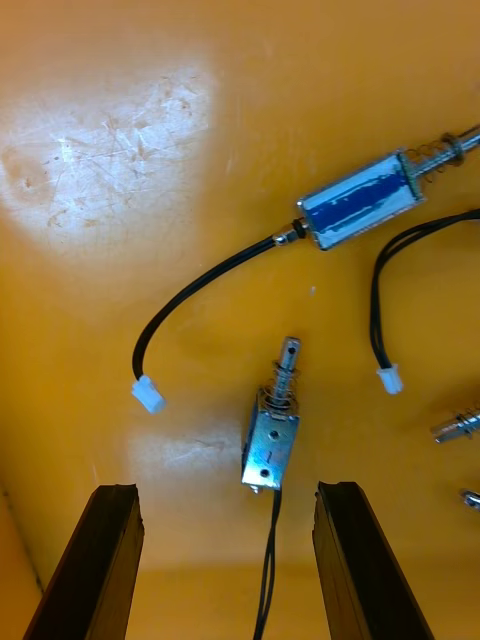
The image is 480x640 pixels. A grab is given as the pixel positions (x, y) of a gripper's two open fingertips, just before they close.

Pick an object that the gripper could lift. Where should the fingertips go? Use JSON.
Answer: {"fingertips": [[139, 272], [207, 325]]}

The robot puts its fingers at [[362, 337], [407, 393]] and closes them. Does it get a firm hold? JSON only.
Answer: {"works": false, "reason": "slips"}

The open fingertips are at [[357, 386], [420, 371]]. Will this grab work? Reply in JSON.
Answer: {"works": true}

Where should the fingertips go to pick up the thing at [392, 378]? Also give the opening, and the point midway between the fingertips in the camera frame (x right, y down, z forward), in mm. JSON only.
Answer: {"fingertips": [[340, 388], [434, 347]], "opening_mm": 33, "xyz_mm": [51, 19, 130]}

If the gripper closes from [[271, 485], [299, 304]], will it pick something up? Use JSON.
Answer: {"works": true}

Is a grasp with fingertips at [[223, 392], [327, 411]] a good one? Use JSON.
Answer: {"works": true}

